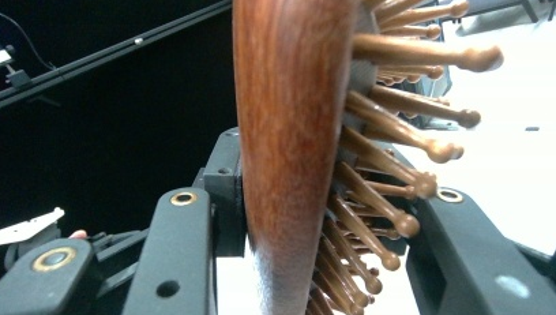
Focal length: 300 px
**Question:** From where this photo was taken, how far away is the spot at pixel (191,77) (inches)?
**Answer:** 48

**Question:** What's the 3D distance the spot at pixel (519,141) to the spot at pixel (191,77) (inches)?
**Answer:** 44

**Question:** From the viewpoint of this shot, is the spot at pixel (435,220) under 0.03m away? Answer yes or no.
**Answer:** no

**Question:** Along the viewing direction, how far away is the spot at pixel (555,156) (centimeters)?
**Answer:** 35

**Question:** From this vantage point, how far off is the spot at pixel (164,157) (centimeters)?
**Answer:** 124

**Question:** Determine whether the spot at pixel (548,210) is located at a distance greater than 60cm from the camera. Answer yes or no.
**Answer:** no

